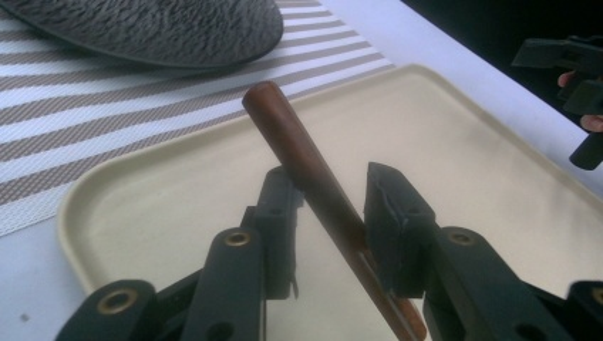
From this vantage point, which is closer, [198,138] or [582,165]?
[198,138]

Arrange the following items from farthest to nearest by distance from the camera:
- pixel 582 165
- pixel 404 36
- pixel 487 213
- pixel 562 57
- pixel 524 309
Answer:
pixel 404 36 → pixel 582 165 → pixel 562 57 → pixel 487 213 → pixel 524 309

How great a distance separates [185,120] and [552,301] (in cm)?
19.2

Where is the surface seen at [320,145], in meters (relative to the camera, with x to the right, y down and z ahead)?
(0.014, -0.018, 0.223)

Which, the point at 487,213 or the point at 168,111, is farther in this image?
the point at 487,213

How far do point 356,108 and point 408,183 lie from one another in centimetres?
19.0

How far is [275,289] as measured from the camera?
0.08 metres

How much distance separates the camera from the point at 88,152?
158 mm

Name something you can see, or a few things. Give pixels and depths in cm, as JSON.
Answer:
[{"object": "steel fork", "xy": [306, 171], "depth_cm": 8.7}]

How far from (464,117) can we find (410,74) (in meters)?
0.08

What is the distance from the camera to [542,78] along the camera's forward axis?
20.03 inches

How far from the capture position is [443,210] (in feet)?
0.74

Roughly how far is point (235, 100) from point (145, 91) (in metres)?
0.06

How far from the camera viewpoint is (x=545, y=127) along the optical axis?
0.41 meters

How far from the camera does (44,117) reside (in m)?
0.16

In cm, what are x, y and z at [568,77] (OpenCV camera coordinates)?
(25.3, -8.9, 29.1)

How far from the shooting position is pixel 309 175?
0.09m

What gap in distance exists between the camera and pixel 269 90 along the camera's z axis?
82 millimetres
